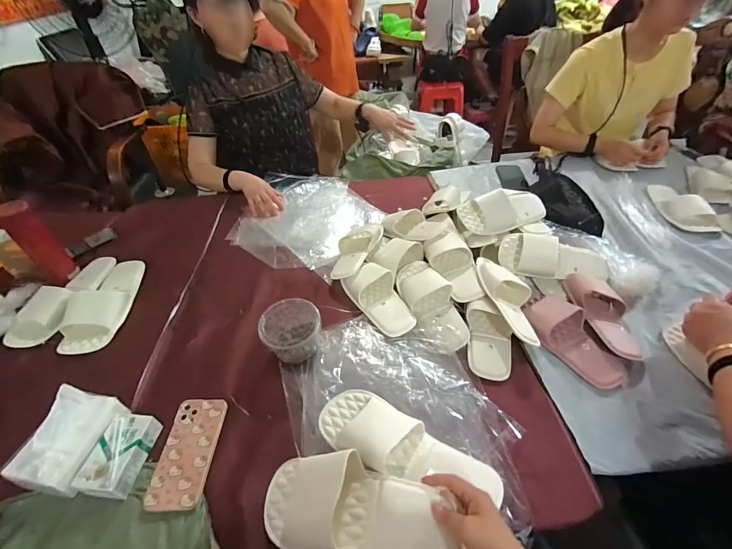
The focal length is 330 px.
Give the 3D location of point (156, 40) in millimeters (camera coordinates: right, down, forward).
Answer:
(-1268, -1412, 2019)

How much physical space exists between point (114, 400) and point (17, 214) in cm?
49.2

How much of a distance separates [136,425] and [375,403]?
38.3 centimetres

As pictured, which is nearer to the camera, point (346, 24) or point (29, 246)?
point (29, 246)

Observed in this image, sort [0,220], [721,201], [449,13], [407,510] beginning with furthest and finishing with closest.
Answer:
[449,13], [721,201], [0,220], [407,510]

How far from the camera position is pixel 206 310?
0.73 metres

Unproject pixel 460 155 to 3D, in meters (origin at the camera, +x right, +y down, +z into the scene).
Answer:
(0.368, -0.461, 1.299)

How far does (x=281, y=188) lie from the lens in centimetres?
106.2

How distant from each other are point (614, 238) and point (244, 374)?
0.91m

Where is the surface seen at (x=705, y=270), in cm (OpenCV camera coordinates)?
(74.2, -0.9, 73.0)

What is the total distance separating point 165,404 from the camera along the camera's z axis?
1.944 ft

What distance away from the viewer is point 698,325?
0.57m

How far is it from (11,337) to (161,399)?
38.4 centimetres

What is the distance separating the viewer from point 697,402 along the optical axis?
0.53 m

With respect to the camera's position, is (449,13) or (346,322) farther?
(449,13)

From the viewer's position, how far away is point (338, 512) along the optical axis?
0.43 metres

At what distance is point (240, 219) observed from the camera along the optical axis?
96.2 centimetres

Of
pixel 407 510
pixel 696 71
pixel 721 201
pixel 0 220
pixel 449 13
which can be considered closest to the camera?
pixel 407 510

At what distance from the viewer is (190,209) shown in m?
0.98

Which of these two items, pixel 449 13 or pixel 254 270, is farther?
pixel 449 13

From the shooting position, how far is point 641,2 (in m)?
0.91

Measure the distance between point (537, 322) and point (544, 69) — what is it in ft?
3.94

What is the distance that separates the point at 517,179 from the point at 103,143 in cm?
171.0
